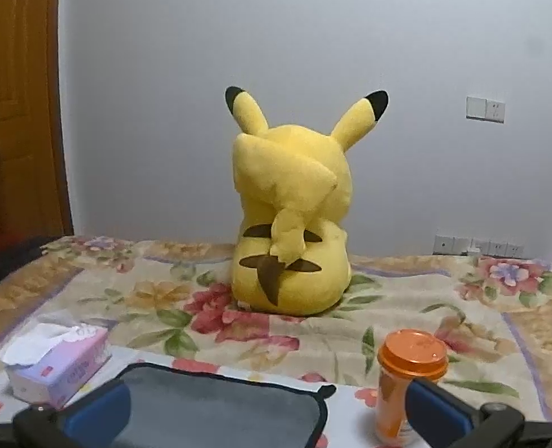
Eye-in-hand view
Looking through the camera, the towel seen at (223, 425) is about 0.46m away.
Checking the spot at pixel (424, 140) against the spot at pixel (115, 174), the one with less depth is the spot at pixel (424, 140).
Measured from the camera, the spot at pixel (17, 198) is 1.62m away.
